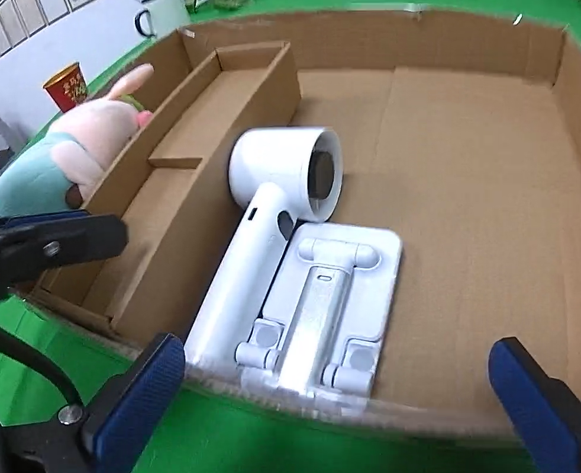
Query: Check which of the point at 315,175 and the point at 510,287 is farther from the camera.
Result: point at 315,175
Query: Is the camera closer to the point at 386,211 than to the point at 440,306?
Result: nope
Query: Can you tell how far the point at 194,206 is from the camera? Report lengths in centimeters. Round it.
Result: 19
